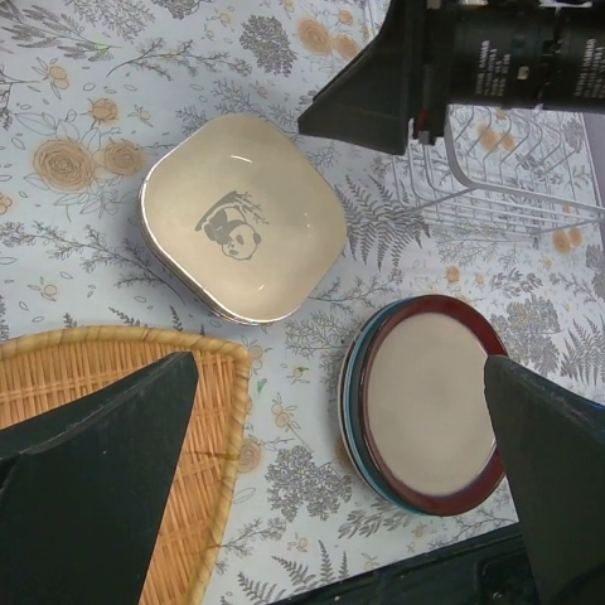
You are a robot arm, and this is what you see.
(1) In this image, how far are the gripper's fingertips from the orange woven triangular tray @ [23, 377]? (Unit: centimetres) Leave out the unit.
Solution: 25.4
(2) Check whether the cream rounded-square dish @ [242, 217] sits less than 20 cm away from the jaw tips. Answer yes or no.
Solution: no
